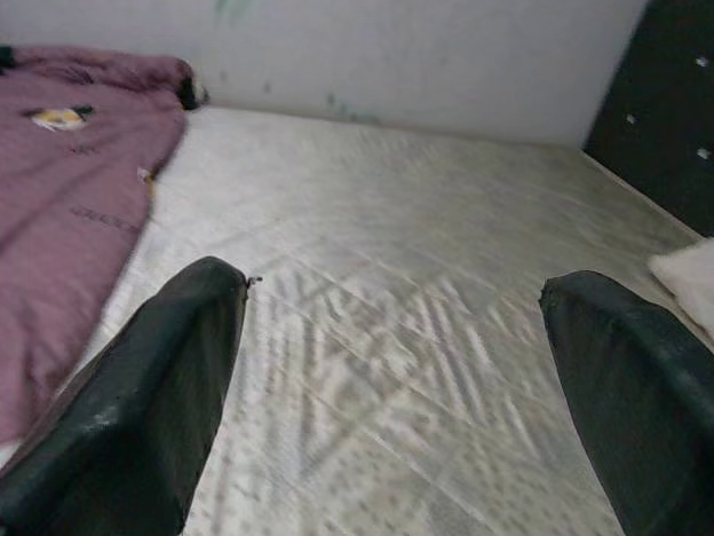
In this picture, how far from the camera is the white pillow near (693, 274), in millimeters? 827 millimeters
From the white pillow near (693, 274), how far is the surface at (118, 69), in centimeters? 133.4 centimeters
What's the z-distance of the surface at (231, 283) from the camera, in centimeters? 9.1 centimeters
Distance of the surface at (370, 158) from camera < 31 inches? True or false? false
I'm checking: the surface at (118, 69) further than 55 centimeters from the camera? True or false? true
